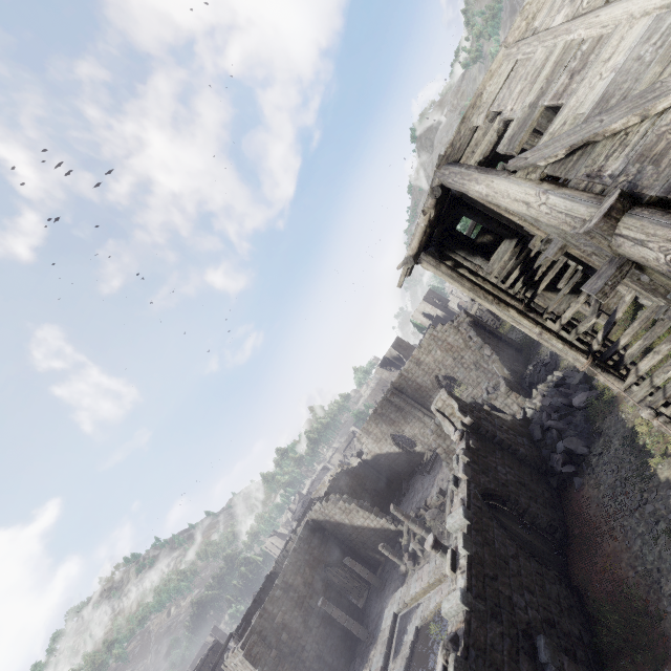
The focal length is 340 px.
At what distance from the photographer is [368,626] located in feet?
76.2

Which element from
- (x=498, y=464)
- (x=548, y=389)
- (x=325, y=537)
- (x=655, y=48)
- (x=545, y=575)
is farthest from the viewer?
(x=325, y=537)

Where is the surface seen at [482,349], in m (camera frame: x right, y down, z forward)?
(11.26, 1.08, 25.64)

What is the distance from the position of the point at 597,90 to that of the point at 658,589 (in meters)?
11.0

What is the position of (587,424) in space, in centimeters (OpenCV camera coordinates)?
(1067, 375, 1420)

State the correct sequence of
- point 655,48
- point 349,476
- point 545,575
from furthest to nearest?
point 349,476
point 545,575
point 655,48

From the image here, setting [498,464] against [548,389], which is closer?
[498,464]

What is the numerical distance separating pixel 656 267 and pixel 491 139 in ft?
34.0

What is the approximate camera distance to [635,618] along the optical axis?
7.84 meters

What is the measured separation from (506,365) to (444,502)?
10.3 meters

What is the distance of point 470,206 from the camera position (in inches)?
493

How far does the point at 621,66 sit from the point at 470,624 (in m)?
10.7

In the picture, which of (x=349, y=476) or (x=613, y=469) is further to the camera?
(x=349, y=476)

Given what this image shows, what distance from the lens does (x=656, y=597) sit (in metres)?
8.05

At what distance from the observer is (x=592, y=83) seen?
15.9 feet

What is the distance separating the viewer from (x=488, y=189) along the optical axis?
630cm

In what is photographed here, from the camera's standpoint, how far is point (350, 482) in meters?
34.4

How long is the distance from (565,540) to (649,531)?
10.3ft

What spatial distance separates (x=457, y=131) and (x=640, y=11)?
12.3 ft

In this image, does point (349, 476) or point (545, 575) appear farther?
point (349, 476)

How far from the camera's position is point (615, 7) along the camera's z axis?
4.76 metres

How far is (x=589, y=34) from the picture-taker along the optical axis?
5.19 meters

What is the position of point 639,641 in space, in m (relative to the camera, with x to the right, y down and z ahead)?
(7.14, 7.19, 7.89)
